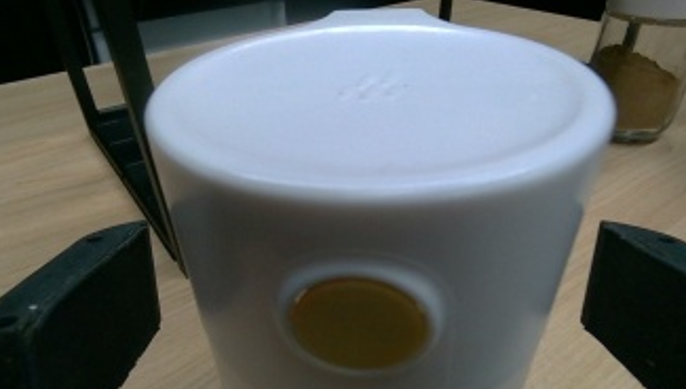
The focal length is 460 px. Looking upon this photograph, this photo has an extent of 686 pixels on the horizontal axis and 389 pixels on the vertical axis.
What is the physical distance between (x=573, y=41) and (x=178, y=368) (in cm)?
50.6

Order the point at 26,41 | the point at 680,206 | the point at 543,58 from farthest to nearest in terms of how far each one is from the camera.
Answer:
the point at 26,41 > the point at 680,206 > the point at 543,58

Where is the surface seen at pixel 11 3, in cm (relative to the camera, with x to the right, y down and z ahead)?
(-108.9, -62.8, 147.6)

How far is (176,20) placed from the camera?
153.3cm

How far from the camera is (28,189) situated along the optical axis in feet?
0.986

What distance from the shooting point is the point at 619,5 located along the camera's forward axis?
29.3 cm

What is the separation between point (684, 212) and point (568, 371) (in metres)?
0.148

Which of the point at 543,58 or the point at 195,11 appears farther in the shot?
the point at 195,11

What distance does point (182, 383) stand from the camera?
178 mm

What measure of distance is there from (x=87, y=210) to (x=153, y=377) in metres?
0.143

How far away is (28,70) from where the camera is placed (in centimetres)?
158.1

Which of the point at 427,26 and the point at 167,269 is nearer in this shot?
the point at 427,26

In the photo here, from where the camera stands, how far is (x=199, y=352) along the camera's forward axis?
0.192 m

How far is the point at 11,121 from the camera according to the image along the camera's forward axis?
394 millimetres

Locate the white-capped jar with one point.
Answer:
(372, 267)

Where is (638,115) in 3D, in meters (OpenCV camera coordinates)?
(0.197, -0.053, 0.316)

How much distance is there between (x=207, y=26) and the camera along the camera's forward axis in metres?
1.596

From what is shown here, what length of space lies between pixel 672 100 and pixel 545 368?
0.230 meters
